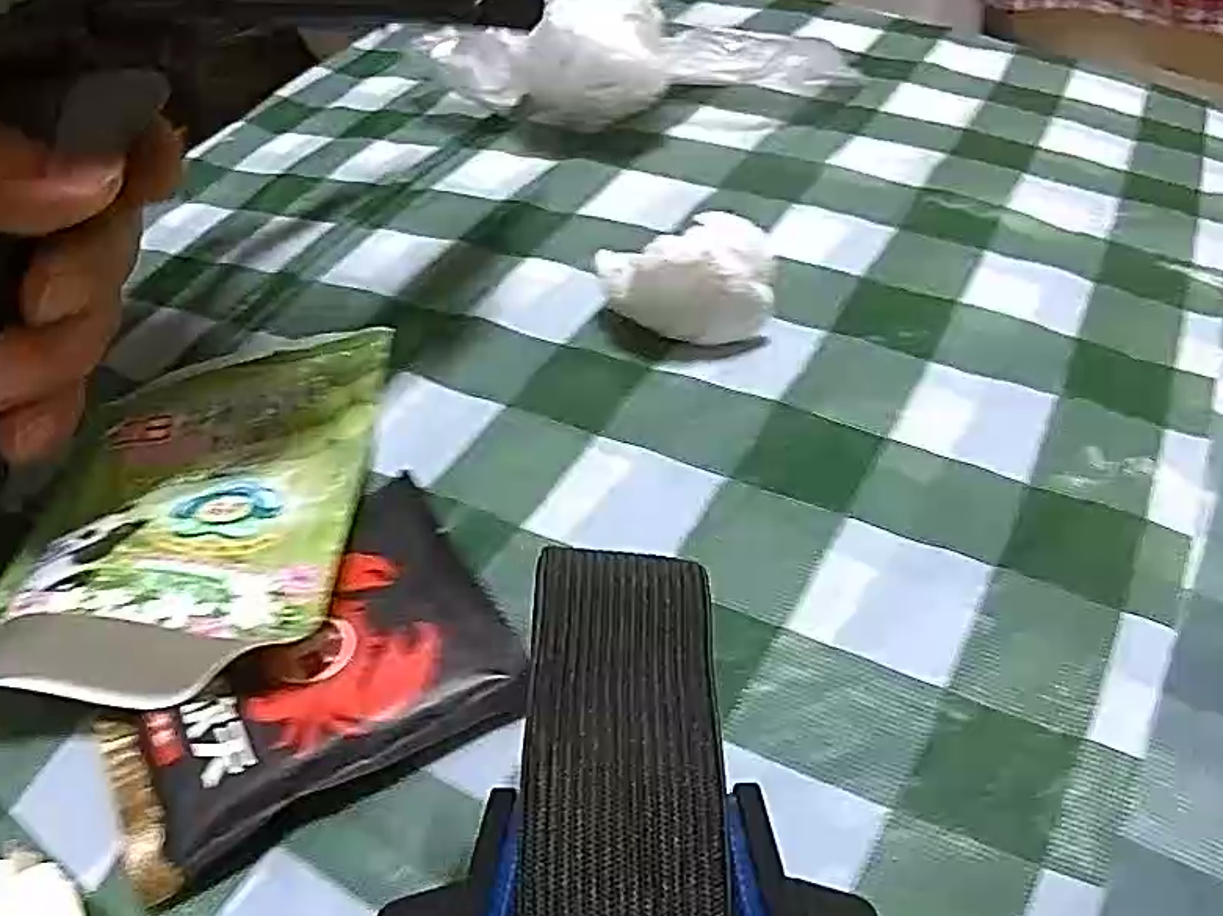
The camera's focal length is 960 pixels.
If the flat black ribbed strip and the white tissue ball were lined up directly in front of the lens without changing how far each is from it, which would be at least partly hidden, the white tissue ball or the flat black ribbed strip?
the white tissue ball

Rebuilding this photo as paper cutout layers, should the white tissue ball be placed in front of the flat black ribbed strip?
no

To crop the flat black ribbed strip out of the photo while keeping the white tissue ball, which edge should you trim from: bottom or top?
bottom

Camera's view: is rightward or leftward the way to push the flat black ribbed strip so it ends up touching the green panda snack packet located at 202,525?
leftward

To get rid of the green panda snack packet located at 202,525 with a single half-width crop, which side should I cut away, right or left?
left

